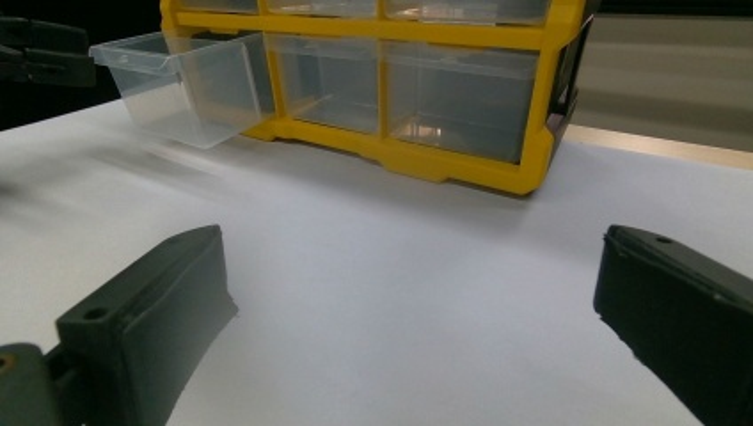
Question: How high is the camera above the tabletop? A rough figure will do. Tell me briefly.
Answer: It's 17 cm up.

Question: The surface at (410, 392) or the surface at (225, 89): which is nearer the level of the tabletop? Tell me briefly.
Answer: The surface at (410, 392) is lower.

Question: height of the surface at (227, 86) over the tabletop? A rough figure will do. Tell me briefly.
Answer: It's 7 cm up.

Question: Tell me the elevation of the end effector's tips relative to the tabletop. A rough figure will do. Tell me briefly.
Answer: The drop is 10 cm.

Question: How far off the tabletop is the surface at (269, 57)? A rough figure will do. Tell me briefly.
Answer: Its height is 8 cm.

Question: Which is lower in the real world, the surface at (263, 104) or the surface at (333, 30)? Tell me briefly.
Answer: It's the surface at (263, 104).

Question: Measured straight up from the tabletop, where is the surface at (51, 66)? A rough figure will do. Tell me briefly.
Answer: It's 10 cm up.

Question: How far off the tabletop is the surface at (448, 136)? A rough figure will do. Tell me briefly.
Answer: It's 4 cm up.

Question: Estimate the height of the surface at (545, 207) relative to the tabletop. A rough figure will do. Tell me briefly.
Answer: Its height is 0 cm.

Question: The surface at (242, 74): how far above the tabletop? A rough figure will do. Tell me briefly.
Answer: It's 7 cm up.

